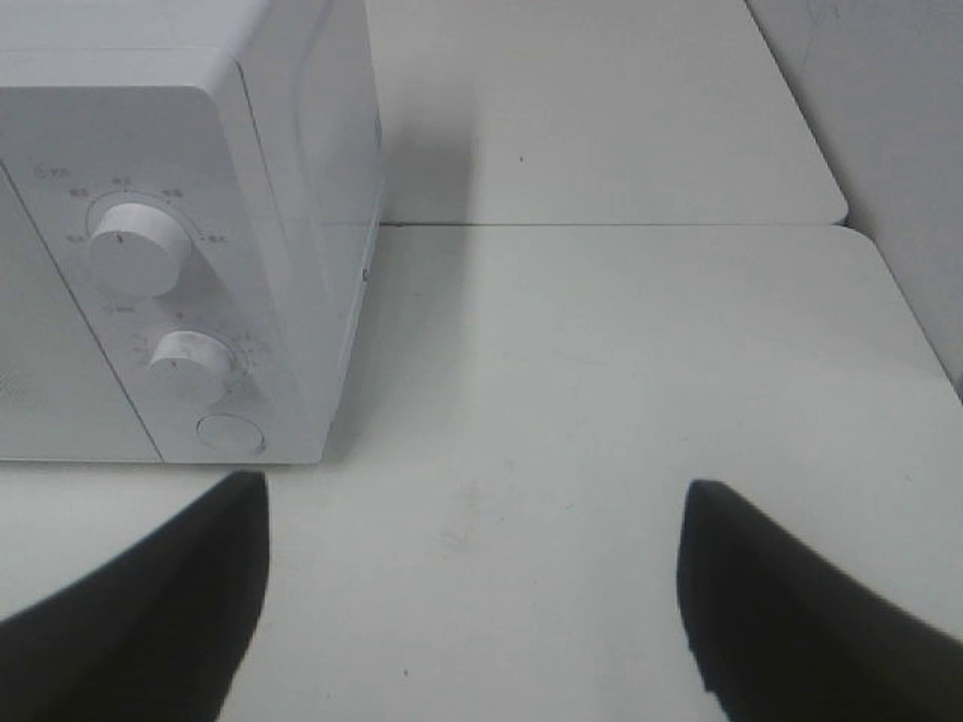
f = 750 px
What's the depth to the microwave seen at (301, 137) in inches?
Approx. 15.2 inches
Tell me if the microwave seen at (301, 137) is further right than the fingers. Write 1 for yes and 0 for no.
0
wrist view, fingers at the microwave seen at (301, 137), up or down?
Up
